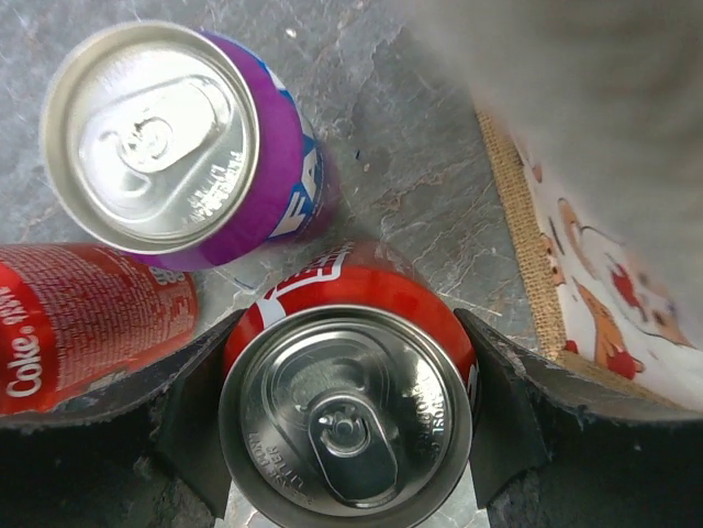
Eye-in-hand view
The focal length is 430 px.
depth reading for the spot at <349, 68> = 206 millimeters
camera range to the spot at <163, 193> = 103 millimeters
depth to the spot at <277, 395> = 80 millimeters
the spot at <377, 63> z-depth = 205 millimeters
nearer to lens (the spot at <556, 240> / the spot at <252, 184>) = the spot at <252, 184>
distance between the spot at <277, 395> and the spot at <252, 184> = 50 millimeters
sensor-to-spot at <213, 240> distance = 107 millimeters
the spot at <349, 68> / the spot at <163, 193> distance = 136 millimeters
